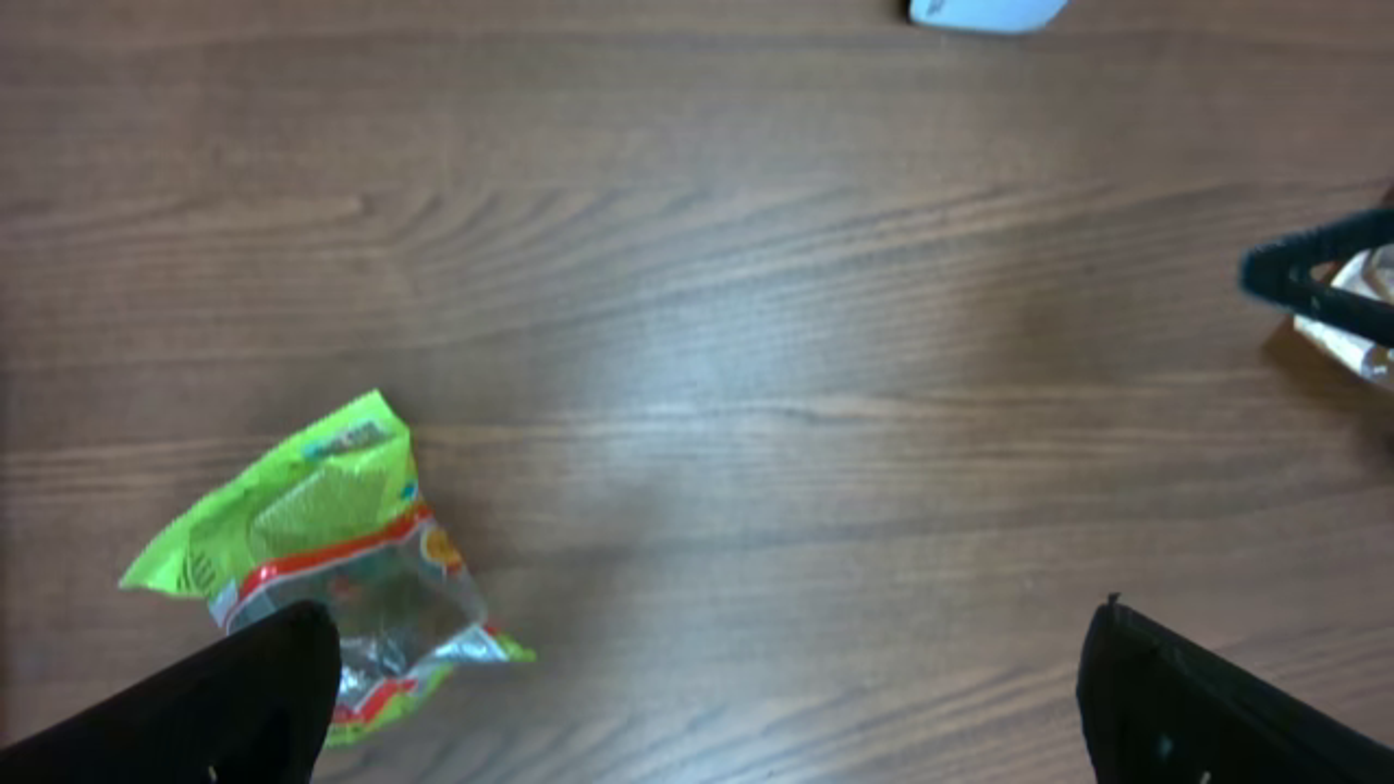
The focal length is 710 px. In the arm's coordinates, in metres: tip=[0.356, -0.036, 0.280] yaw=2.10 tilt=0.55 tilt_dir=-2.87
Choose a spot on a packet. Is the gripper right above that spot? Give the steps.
Packet: at (316, 530)
Where the gripper would land: (613, 495)
Gap right in the picture ≈ -0.133 m
Gap up in the picture ≈ -0.013 m
Picture right, in the arm's axes = (cos(yaw), sin(yaw)) = (cos(2.10), sin(2.10)) = (-0.505, 0.863)
Picture up, in the arm's axes = (-sin(yaw), cos(yaw)) = (-0.863, -0.505)
Move = gap right × picture right + gap up × picture up = -0.133 × (-0.505, 0.863) + (-0.013) × (-0.863, -0.505) = (0.078, -0.108) m
Target = tip + move = (0.356, -0.036) + (0.078, -0.108) = (0.434, -0.144) m
Length of the move = √(0.078² + (-0.108)²) = 0.133 m
Lined up (within 0.02 m)? 0.133 ≥ 0.02, so no
